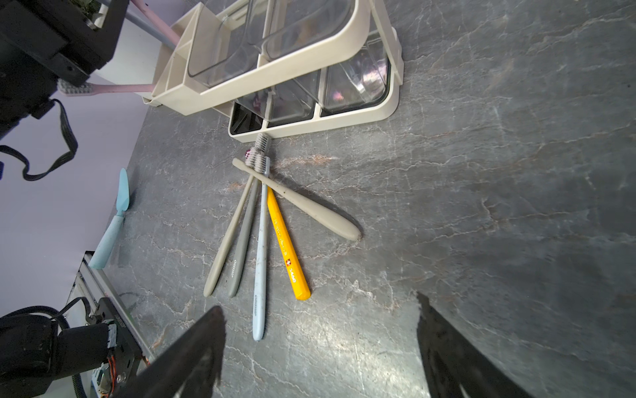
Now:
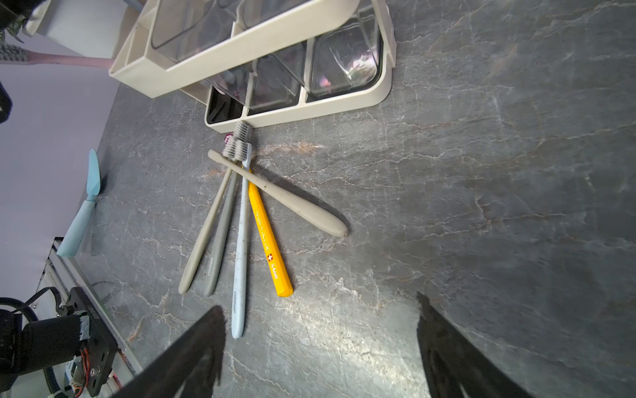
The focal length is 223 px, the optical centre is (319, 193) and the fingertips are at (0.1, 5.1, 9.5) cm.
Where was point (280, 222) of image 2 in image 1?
[297, 229]
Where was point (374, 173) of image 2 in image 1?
[384, 180]
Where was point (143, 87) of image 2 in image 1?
[179, 107]
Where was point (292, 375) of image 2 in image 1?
[311, 376]
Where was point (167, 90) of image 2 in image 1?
[200, 109]
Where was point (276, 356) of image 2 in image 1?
[295, 358]
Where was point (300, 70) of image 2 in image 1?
[315, 87]
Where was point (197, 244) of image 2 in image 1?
[219, 252]
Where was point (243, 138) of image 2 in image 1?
[263, 150]
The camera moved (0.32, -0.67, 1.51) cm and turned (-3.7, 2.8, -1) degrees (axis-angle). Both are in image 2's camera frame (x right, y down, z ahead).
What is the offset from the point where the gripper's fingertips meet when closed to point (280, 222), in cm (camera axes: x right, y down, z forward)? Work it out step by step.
Same point in image 1: (297, 229)
Lens distortion: small
Without the rotation = (297, 229) rotated by (3.7, -2.8, 1) degrees = (286, 214)
Parallax in y = 214 - 222 = -8 px, too small to triangulate
Depth by eye ~ 22.1 cm
Right of the camera ~ -3.9 cm
Down from the camera ~ 2.7 cm
Offset = (right, down, depth) - fingertips = (-3.9, 2.7, 22.1) - (0.1, 5.1, 9.5) = (-4.0, -2.4, 12.6) cm
Would the fingertips close on that exact spot? no
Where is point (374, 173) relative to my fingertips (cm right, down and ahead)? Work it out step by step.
Same point in image 1: (384, 180)
Lens distortion: small
Without the rotation = (384, 180) rotated by (3.7, -2.8, 1) degrees = (373, 167)
Parallax in y = 167 - 173 = -6 px, too small to triangulate
Depth by eye ~ 18.4 cm
Right of the camera ~ 4.5 cm
Down from the camera ~ -1.5 cm
Offset = (right, down, depth) - fingertips = (4.5, -1.5, 18.4) - (0.1, 5.1, 9.5) = (4.4, -6.6, 8.9) cm
Would the fingertips close on that exact spot? no
